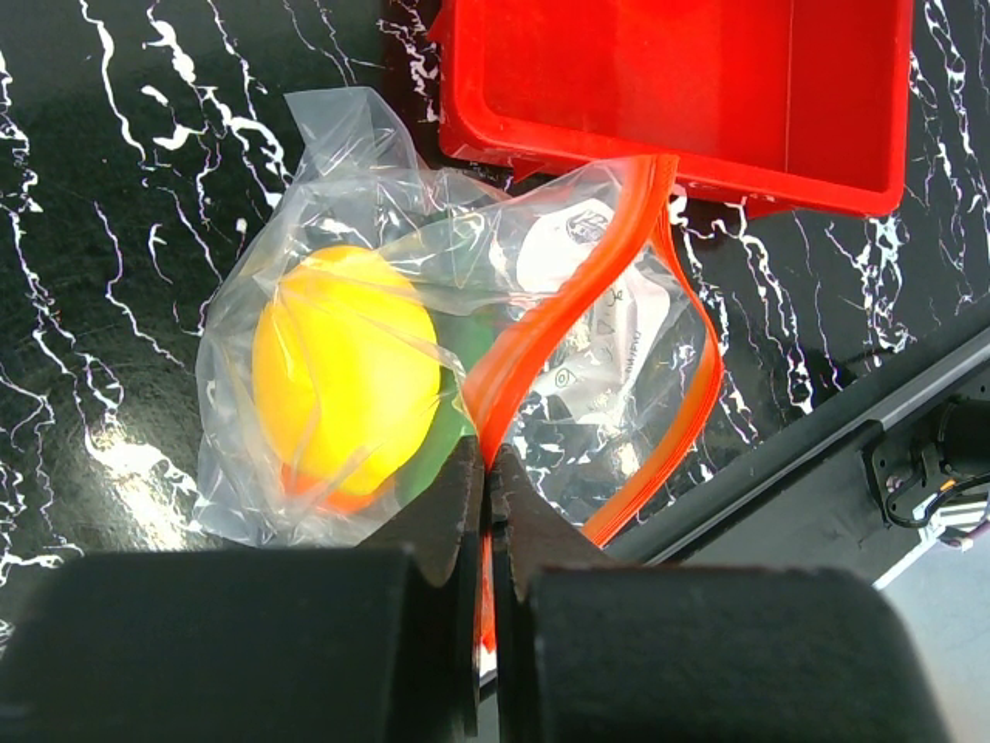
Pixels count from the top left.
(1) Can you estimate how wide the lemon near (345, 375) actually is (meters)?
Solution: 0.070 meters.
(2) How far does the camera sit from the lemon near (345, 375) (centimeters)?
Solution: 20.6 centimeters.
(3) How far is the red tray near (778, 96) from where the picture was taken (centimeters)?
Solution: 42.2 centimeters.
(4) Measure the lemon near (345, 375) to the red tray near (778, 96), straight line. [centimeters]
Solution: 38.5 centimeters.
